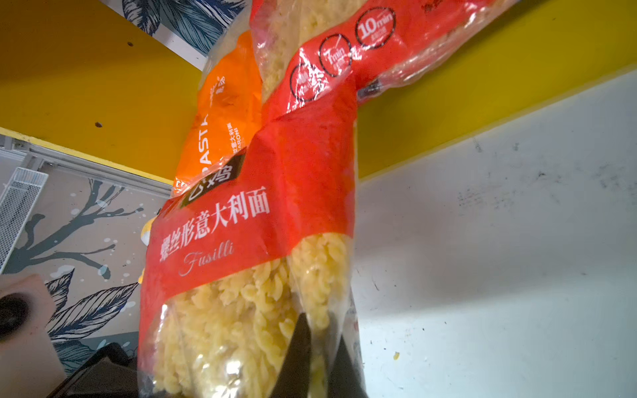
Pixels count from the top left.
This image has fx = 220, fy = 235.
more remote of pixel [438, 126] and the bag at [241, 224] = pixel [438, 126]
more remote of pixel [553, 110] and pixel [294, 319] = pixel [553, 110]
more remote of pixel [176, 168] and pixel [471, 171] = pixel [176, 168]
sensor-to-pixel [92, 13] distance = 272 mm
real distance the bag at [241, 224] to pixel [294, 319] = 51 mm
